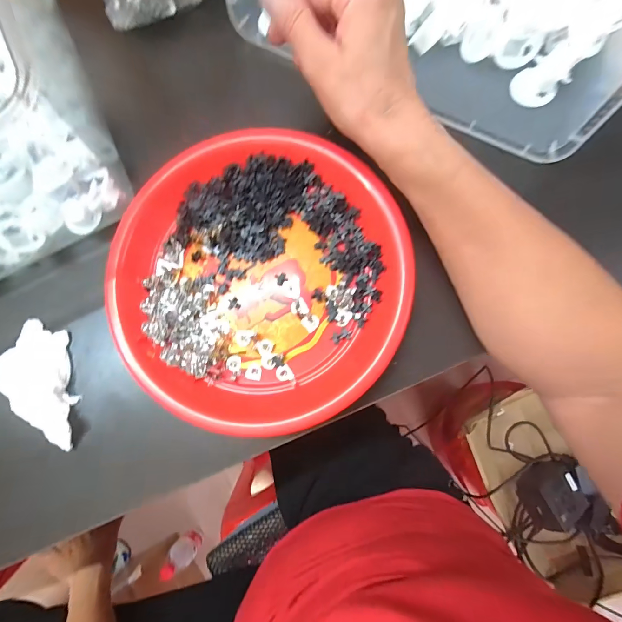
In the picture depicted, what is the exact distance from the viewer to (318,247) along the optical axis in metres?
0.286

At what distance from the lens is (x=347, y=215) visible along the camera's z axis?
28.4cm

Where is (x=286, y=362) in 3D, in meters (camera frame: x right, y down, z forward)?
(-0.020, 0.041, 0.276)

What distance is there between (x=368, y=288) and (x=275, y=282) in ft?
0.240

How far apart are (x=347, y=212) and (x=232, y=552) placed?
0.499m

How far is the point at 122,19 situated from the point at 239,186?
0.192 m

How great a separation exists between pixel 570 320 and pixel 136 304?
0.985 ft

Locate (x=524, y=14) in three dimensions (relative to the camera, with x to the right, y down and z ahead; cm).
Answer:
(16.1, -22.5, 28.6)

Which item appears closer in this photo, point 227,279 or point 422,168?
point 422,168

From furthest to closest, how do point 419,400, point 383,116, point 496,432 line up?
point 419,400 → point 496,432 → point 383,116

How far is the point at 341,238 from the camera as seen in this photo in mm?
285

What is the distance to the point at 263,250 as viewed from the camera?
0.287 meters

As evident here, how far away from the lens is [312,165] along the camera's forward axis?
28.8cm

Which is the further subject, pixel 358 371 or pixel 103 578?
pixel 103 578

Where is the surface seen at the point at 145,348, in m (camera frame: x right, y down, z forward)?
(-0.130, 0.030, 0.268)

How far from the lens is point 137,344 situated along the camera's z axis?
26.6 cm

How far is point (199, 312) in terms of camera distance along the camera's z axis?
28.3 cm

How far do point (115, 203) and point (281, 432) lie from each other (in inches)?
8.92

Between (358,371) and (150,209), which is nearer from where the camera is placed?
(358,371)

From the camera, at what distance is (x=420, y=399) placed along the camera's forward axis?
3.113 feet

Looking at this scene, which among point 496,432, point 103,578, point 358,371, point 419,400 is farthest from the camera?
point 419,400

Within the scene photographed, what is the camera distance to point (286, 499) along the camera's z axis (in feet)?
1.470

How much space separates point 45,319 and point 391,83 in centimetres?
32.8
